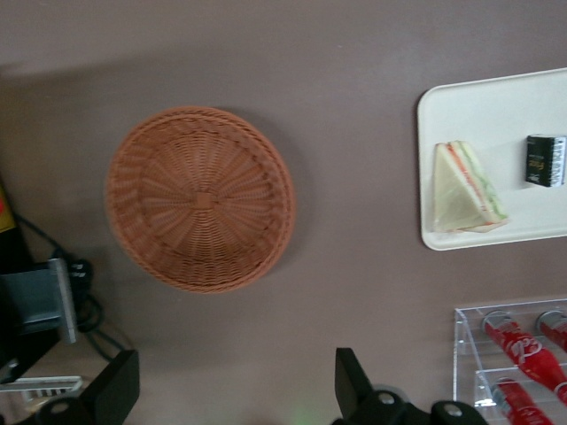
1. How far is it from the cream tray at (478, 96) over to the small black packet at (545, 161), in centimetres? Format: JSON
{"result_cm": 13.7}
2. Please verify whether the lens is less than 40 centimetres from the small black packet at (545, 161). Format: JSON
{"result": false}
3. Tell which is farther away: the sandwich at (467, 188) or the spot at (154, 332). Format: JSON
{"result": "spot at (154, 332)"}
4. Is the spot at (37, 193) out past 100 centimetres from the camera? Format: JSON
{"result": false}
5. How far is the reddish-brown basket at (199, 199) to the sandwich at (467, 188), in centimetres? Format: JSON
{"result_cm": 41.6}
